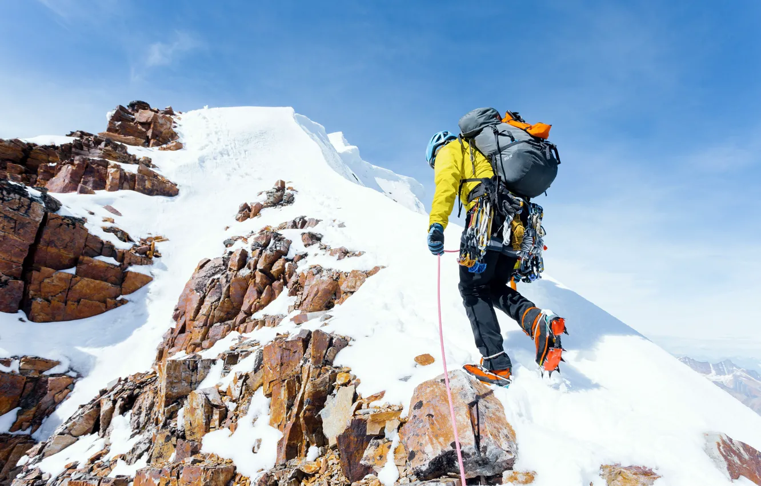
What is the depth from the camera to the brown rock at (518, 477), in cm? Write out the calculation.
Opposite edges: (502, 476), (534, 477)
Real size parallel to the image plane ≈ 27.6 cm
Size in pixels = √((534 - 502)² + (477 - 476)²) = 32 px
Focal length ≈ 340 px
Depth = focal length · real size / size in pixels = 340 · 27.6 / 32 = 293.2 cm
